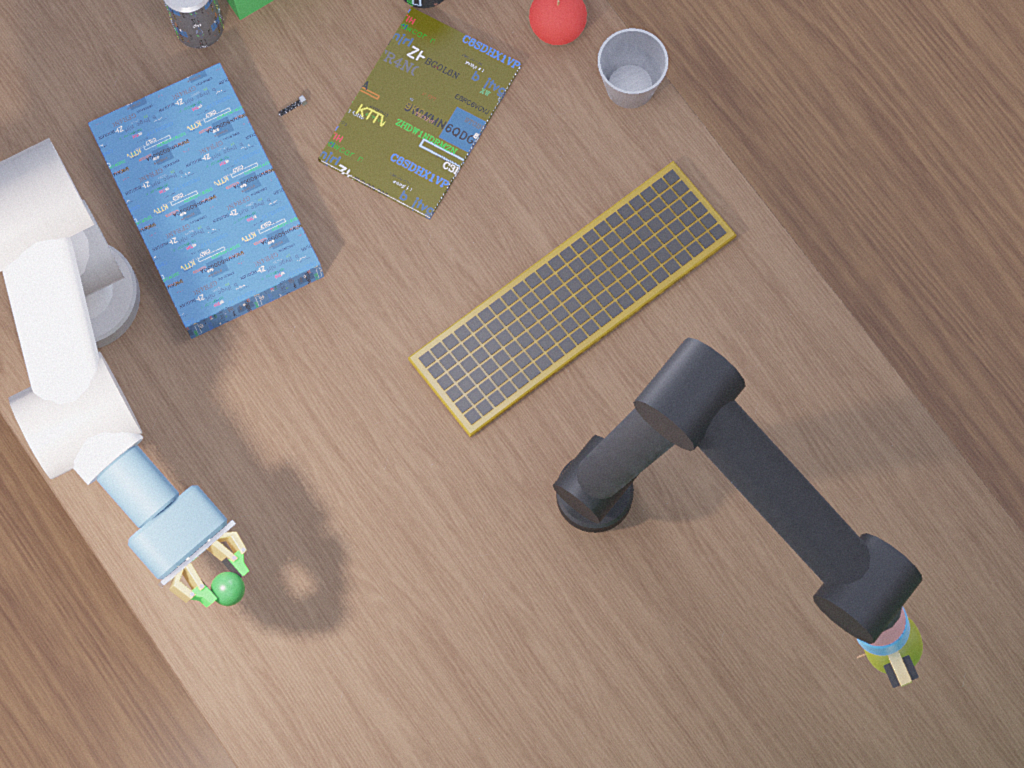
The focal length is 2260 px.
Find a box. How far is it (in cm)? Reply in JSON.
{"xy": [206, 200], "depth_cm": 289.0}
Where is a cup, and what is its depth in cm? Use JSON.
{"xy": [632, 66], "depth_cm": 298.5}
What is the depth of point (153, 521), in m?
2.59
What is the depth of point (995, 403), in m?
3.68
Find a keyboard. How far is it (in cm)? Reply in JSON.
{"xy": [571, 298], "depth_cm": 288.7}
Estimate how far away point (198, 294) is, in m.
2.86
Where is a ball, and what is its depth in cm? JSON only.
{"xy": [228, 588], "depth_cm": 259.6}
